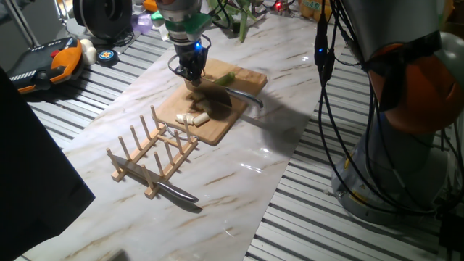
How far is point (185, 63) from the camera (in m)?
0.918
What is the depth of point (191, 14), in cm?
79.4
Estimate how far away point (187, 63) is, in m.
0.923
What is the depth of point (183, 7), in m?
0.765
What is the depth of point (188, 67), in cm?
94.0
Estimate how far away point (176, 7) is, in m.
0.760
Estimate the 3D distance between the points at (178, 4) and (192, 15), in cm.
5.1
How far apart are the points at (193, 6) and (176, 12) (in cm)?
4.2
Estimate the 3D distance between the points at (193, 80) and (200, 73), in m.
0.031
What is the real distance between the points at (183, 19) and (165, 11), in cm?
4.5
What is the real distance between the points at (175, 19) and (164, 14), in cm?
2.8
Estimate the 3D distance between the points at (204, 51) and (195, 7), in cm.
19.6
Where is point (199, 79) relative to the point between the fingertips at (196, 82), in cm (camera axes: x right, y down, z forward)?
0.7, -0.8, -0.5
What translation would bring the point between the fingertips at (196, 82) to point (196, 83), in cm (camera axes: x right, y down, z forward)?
0.0, 0.5, -2.0
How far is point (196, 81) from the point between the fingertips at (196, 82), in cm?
2.6
